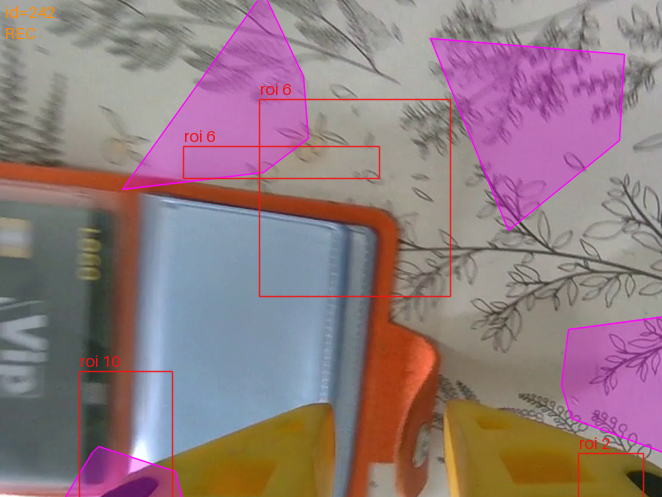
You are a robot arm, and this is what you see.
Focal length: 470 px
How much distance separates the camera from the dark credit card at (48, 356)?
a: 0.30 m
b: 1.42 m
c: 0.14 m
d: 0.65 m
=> c
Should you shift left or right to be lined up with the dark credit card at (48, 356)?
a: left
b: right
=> a
